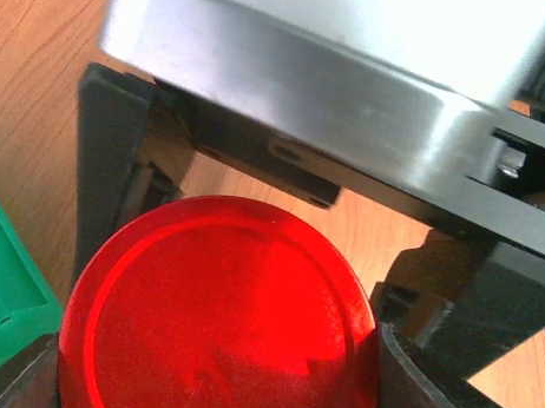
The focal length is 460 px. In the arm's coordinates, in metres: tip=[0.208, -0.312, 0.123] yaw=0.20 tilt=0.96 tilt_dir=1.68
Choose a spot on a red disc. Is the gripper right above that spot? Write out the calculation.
Red disc: at (216, 343)
Going straight down, the gripper lands at: (220, 363)
Error right in the image ≈ -0.003 m
Error up in the image ≈ 0.001 m
Image right, in the arm's axes = (cos(yaw), sin(yaw)) = (cos(0.20), sin(0.20)) = (0.980, 0.199)
Image up, in the arm's axes = (-sin(yaw), cos(yaw)) = (-0.199, 0.980)
Move = error right * image right + error up * image up = -0.003 * (0.980, 0.199) + 0.001 * (-0.199, 0.980) = (-0.003, 0.000) m
New position = tip + move = (0.208, -0.312) + (-0.003, 0.000) = (0.205, -0.312) m
Distance to move = sqrt((-0.003)^2 + 0.000^2) = 0.003 m
Lined up (within 0.02 m)? 0.003 < 0.02, so yes
